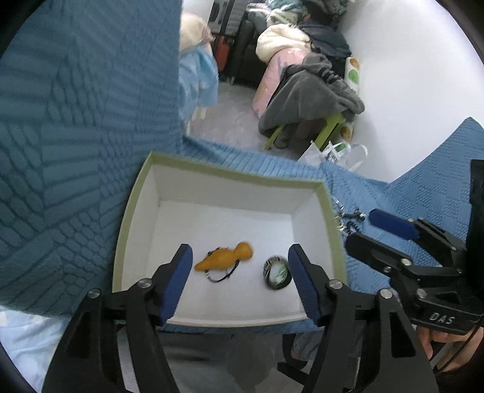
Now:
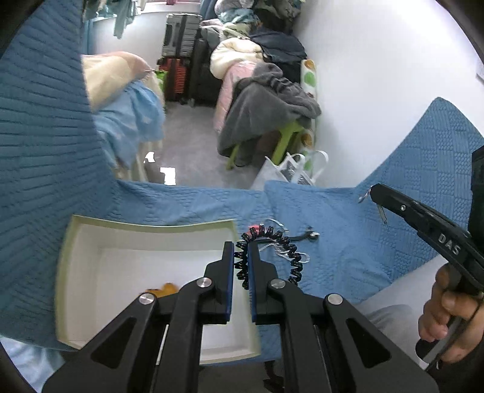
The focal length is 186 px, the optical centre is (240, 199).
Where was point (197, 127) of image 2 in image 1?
[236, 105]
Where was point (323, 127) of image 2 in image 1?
[362, 124]
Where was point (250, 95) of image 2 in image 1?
[300, 81]
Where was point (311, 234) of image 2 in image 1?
[360, 215]
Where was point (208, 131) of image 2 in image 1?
[247, 110]
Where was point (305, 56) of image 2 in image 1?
[350, 54]
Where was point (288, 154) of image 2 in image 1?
[330, 143]
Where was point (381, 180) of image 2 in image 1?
[414, 180]
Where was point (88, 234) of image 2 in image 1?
[158, 179]
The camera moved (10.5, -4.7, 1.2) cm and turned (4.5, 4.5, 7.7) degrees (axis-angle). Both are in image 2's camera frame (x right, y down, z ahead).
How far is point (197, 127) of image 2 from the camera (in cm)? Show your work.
Match in image 1: (236, 105)
Lens distortion: too large to triangulate
Depth ≈ 126.9 cm
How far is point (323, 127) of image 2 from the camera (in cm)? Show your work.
Match in image 1: (362, 124)
Lens distortion: too large to triangulate
Depth ≈ 86.7 cm
